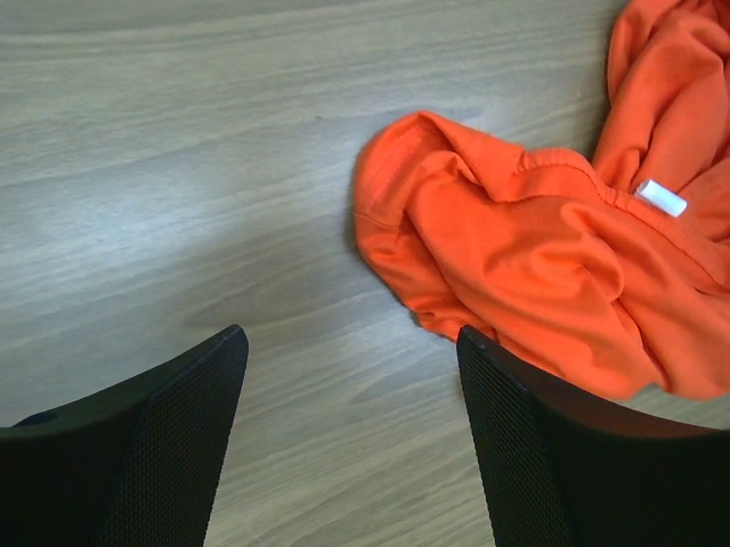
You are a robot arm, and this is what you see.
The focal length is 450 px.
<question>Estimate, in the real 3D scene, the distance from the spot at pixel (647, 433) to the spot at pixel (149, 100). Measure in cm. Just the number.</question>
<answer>22.2</answer>
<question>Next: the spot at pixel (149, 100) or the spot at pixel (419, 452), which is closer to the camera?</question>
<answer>spot at pixel (149, 100)</answer>
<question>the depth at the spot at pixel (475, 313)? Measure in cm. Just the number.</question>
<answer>23.6</answer>
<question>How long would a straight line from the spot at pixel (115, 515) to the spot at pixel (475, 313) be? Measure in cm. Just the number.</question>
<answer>19.1</answer>
